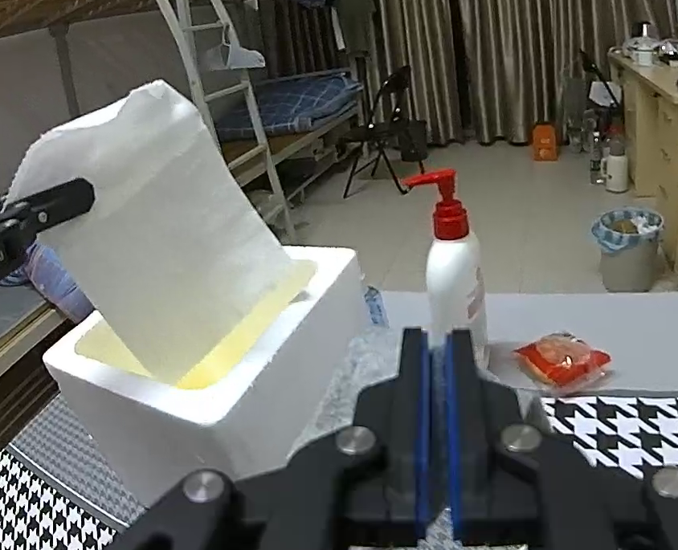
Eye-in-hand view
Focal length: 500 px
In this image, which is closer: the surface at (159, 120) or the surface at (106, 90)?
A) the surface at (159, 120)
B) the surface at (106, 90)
A
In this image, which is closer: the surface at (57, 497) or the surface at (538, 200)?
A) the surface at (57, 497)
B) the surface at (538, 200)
A
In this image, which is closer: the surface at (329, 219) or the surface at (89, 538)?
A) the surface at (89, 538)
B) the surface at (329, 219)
A
